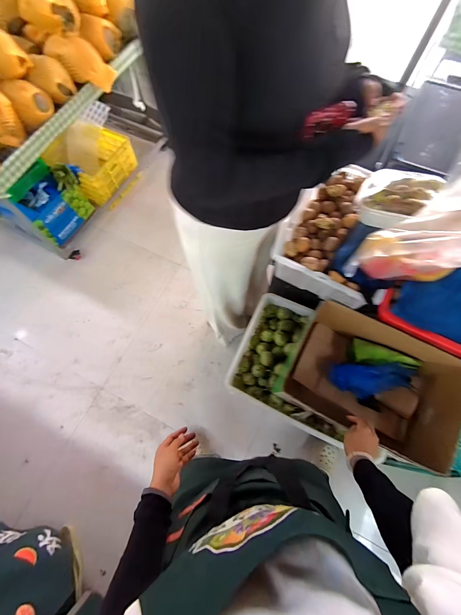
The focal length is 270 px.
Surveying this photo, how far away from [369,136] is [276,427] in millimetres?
1182

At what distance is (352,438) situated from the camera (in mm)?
603

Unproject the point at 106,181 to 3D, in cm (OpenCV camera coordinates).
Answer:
(-73.3, -74.3, 162.1)

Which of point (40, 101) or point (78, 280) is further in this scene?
point (78, 280)

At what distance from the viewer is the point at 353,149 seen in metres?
0.460

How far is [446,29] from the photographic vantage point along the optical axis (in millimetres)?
1316

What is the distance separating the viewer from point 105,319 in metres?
1.523

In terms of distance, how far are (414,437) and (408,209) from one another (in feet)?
2.115

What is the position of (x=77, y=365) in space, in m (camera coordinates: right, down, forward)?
(-0.795, 0.302, 1.432)

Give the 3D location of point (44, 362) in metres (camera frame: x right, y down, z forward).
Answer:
(-0.973, 0.288, 1.439)

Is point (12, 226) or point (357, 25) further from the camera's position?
point (12, 226)

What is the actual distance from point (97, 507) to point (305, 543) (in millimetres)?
1316

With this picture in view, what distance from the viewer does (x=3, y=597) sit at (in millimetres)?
880

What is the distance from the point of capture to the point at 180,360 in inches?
55.93

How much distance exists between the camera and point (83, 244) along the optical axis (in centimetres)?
168.8

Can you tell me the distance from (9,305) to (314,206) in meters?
1.690

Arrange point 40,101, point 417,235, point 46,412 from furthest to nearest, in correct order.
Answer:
point 46,412, point 40,101, point 417,235

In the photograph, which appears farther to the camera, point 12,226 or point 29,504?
point 12,226

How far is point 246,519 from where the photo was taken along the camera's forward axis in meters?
0.309

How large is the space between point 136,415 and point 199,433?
31.9cm

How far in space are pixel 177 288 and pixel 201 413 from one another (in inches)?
27.56

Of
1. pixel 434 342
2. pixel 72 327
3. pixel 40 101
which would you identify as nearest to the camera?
pixel 434 342

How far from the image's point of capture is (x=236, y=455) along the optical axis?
4.208 ft
